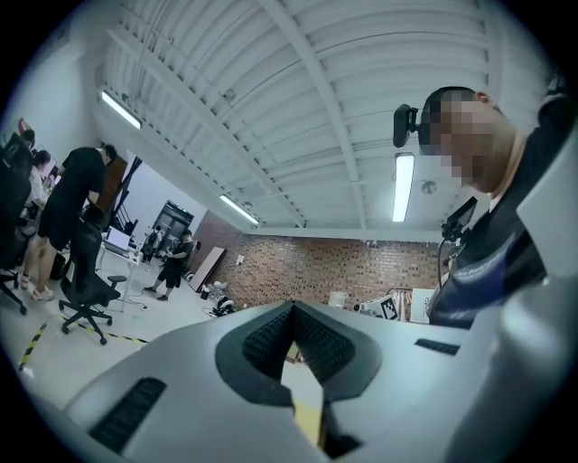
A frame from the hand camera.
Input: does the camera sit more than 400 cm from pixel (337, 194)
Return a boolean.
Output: false
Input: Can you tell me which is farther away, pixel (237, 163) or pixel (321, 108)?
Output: pixel (237, 163)
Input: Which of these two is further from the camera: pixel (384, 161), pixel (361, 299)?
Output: pixel (361, 299)
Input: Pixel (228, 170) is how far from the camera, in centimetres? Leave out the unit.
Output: 254
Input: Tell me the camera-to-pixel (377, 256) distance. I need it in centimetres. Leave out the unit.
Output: 231
